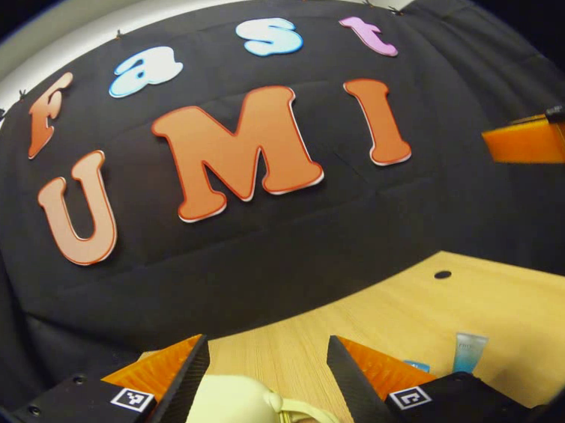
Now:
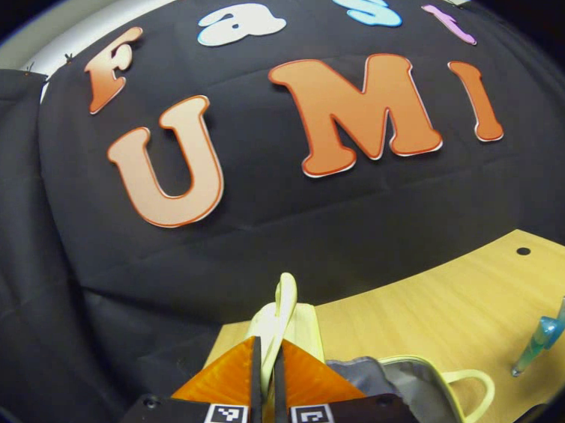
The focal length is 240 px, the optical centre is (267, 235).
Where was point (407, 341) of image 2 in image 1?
[287, 373]
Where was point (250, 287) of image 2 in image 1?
[153, 319]
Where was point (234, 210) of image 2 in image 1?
[130, 251]
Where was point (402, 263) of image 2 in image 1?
[297, 296]
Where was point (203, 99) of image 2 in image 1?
[100, 154]
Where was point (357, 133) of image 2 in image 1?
[228, 177]
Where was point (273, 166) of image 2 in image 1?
[156, 211]
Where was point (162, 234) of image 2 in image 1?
[79, 270]
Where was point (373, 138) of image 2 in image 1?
[244, 179]
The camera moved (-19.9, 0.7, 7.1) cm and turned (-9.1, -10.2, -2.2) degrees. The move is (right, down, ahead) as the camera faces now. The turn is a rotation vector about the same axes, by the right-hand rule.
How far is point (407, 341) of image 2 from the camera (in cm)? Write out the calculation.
Match in image 1: (287, 373)
Lens distortion: too large to triangulate
Depth: about 41.8 cm
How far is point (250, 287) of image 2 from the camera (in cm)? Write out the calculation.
Match in image 1: (153, 319)
Lens distortion: too large to triangulate
Depth: about 69.1 cm
